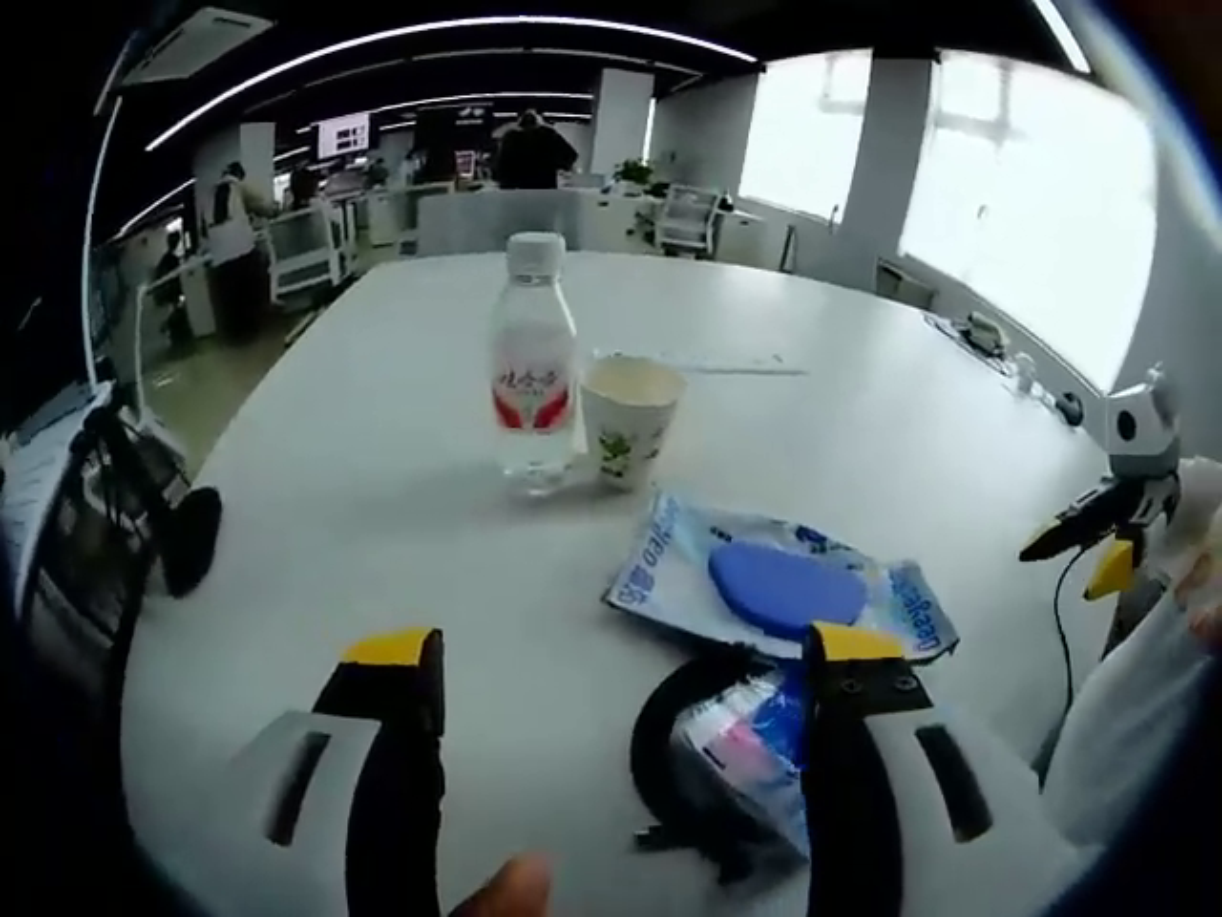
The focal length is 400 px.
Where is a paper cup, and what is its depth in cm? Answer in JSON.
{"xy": [625, 428], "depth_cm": 25.8}
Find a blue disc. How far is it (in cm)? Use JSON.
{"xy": [778, 591], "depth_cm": 21.8}
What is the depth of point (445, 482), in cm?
28.4
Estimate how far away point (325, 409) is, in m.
0.33
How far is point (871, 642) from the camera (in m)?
0.08
